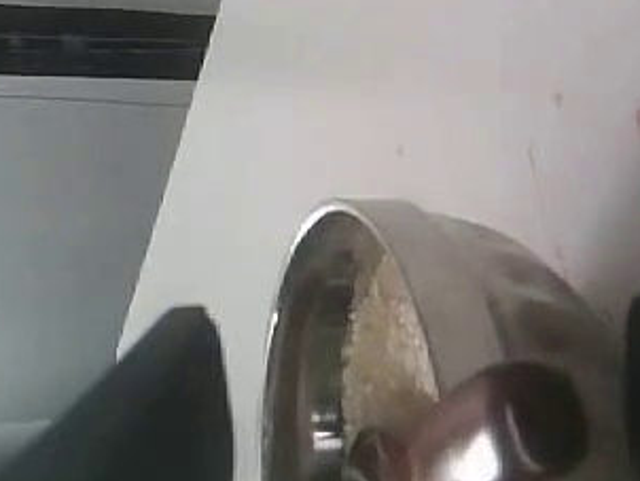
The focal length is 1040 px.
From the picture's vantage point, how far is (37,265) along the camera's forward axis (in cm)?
174.1

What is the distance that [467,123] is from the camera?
0.319 metres

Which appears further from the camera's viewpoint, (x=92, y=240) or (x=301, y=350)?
(x=92, y=240)

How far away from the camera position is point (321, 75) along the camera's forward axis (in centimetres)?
46.8

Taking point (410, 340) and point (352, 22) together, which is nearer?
point (410, 340)

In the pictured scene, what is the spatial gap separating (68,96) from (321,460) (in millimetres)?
1095

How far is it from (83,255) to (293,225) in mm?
1272

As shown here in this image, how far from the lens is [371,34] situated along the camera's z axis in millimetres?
401

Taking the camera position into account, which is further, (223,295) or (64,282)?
(64,282)

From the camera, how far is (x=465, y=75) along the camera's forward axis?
32.0 cm

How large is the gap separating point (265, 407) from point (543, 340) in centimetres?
11.7

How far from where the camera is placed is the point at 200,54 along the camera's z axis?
53.18 inches

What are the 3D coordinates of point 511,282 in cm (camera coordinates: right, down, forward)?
(3.7, 0.8, 20.3)

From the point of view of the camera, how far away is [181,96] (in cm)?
135.8

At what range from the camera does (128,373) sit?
0.107m

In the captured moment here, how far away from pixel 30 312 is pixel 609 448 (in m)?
1.819

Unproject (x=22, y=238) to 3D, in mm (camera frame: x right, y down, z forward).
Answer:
(-453, -7, 1648)

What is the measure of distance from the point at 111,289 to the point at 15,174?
0.432m

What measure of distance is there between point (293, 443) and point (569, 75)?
0.407 ft

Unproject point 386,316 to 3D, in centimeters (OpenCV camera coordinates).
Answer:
(1.7, 1.9, 26.3)

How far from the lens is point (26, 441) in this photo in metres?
2.603

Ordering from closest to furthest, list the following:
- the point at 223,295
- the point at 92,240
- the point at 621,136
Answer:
the point at 621,136 < the point at 223,295 < the point at 92,240

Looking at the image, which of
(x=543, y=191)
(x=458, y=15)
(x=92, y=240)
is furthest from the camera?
(x=92, y=240)
